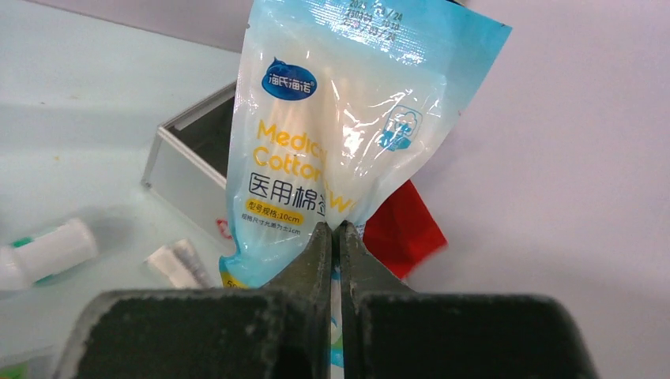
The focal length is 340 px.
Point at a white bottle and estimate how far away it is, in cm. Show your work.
Location: (50, 252)
Endpoints: (35, 235), (51, 275)
Span in the image = sqrt((51 - 35)**2 + (275 - 235)**2) = 43 px
Physical span ~ 4.0 cm
Distance = focal length * physical span / span in the image = 340 * 4.0 / 43 = 31.6 cm
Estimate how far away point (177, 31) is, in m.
0.655
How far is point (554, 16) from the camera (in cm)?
42.6
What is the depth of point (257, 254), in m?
0.150
